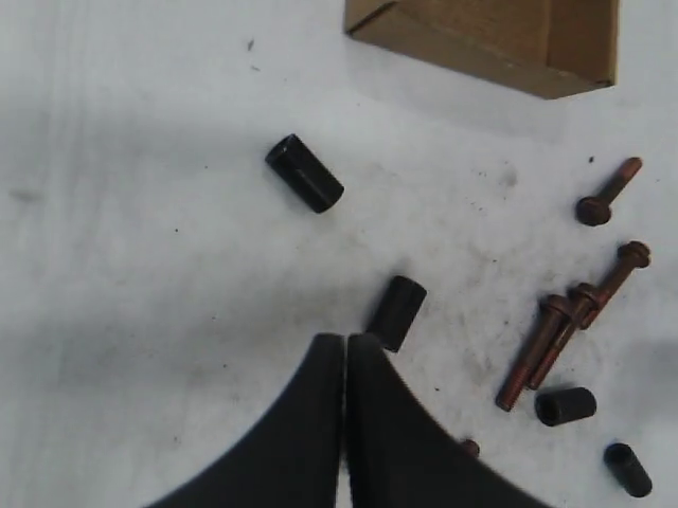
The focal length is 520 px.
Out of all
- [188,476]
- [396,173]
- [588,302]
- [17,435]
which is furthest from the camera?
[588,302]

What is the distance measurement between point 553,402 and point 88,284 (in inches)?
9.95

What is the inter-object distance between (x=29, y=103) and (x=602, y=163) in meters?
0.332

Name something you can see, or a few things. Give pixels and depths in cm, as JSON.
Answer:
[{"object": "sleeve", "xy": [396, 311], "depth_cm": 24.9}]

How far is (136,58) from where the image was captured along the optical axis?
209 mm

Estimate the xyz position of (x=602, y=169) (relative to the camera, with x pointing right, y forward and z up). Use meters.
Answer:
(0.176, 0.354, 0.041)

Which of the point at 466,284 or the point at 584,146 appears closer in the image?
the point at 466,284

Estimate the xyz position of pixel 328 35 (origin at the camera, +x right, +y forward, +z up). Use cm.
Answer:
(-0.5, 25.4, 9.5)

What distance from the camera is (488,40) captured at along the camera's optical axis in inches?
12.08

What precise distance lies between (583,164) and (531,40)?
0.286ft

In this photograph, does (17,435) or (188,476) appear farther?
(188,476)

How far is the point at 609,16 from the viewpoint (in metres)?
0.300

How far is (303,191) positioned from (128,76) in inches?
3.26

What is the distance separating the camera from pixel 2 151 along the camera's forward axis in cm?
18.5

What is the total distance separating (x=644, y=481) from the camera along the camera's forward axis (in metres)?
0.340

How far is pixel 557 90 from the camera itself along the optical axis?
306 millimetres

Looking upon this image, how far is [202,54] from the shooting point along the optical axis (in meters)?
0.223

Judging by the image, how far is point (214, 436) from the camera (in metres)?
0.218
